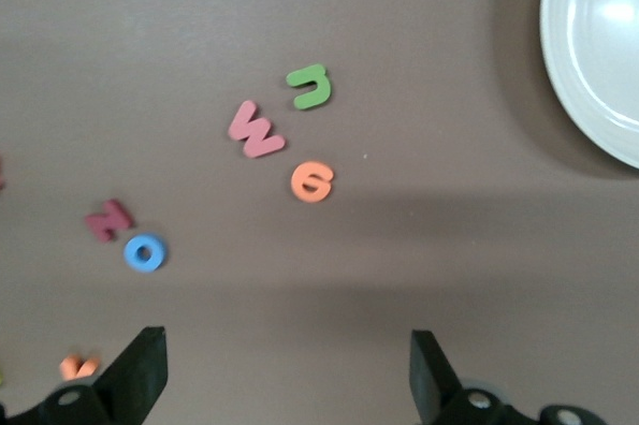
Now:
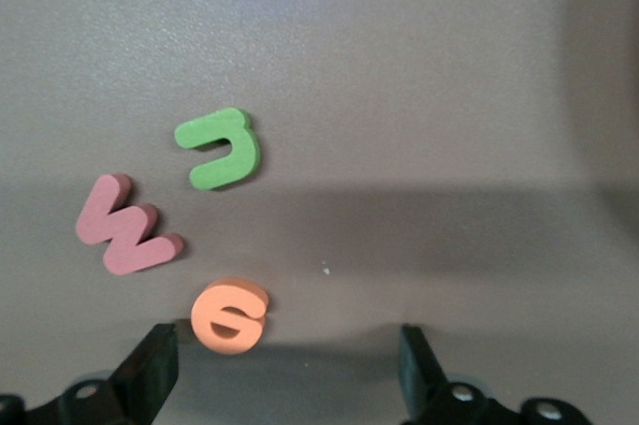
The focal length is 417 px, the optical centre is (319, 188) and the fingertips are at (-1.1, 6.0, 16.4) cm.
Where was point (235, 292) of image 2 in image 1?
[316, 166]
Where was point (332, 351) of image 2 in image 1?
[368, 201]
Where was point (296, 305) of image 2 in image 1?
[348, 176]
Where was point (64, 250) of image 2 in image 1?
[220, 143]
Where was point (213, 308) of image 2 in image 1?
[304, 175]
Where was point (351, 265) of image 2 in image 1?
[379, 153]
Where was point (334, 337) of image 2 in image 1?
[370, 193]
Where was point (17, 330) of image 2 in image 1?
[190, 192]
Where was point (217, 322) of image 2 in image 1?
[306, 183]
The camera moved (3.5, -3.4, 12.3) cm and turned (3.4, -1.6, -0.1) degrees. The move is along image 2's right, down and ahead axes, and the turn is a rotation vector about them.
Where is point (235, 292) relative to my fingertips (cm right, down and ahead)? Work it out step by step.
Same point in image 1: (316, 166)
Lens distortion: small
Corrected for the turn = (316, 166) rotated by (-3.4, 1.6, 0.1) degrees = (328, 191)
Disparity in y = 191 - 292 = -101 px
Pixels from centre = 191 - 188 = 3 px
Depth = (focal length · move down - pixels from centre · move ahead) / disparity = (417 · (-3.4) - 3 · 12.3) / (-101) = (-1417.8 - 36.9) / (-101) = -1454.7 / (-101) = 14.4 cm
Right of the camera = (x - centre x) · depth / focal length = (235 - 319) · 14.4 / 417 = -2.9 cm
Down from the camera = (y - centre y) · depth / focal length = (292 - 188) · 14.4 / 417 = 3.6 cm
Offset = (right, down, depth) - fingertips = (-2.9, 3.6, 14.4) - (-1.1, 6.0, 16.4) = (-1.8, -2.4, -2.0) cm
Between the fingers? no
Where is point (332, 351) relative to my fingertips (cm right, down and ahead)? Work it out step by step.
Same point in image 1: (368, 201)
Lens distortion: small
Corrected for the turn = (368, 201) rotated by (-3.4, 1.6, 0.1) degrees = (380, 226)
Disparity in y = 226 - 351 = -125 px
Pixels from centre = 226 - 188 = 38 px
Depth = (focal length · move down - pixels from centre · move ahead) / disparity = (417 · (-3.4) - 38 · 12.3) / (-125) = (-1417.8 - 467.4) / (-125) = -1885.2 / (-125) = 15.1 cm
Right of the camera = (x - centre x) · depth / focal length = (332 - 319) · 15.1 / 417 = 0.5 cm
Down from the camera = (y - centre y) · depth / focal length = (351 - 188) · 15.1 / 417 = 5.9 cm
Offset = (right, down, depth) - fingertips = (0.5, 5.9, 15.1) - (-1.1, 6.0, 16.4) = (1.6, -0.1, -1.3) cm
Between the fingers? yes
